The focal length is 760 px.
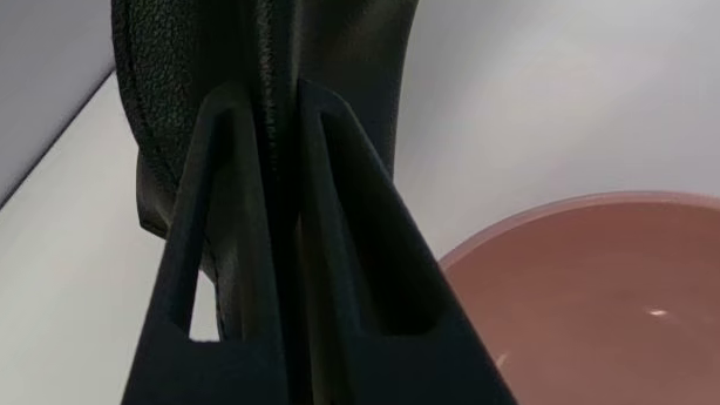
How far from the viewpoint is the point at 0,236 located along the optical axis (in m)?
0.323

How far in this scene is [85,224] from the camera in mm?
315

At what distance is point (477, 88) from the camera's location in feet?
0.941

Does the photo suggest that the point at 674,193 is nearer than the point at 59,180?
Yes

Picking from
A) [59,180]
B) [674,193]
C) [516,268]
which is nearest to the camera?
[516,268]

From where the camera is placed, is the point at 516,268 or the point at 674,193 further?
the point at 674,193

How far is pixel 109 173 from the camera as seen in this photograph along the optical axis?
31.3 centimetres

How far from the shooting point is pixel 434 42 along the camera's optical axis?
290mm

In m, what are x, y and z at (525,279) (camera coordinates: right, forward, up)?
(0.049, 0.249, -0.023)

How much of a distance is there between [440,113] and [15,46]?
0.530 feet

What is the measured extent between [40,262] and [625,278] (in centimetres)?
23.0

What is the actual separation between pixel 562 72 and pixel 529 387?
0.109 metres

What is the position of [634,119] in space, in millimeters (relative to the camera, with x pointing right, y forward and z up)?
(92, 278, 29)

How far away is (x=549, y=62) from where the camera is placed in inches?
11.14

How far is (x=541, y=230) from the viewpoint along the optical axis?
0.222m

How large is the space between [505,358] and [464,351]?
0.635 feet

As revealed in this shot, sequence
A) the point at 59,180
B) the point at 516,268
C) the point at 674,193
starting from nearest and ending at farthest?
the point at 516,268 → the point at 674,193 → the point at 59,180

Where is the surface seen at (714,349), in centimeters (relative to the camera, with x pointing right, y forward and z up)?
(10.6, 25.9, -4.4)

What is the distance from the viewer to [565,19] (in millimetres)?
282

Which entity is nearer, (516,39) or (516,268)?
(516,268)

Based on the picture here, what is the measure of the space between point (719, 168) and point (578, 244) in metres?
0.072

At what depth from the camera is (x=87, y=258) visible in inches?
12.40

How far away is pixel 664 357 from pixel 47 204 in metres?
0.242
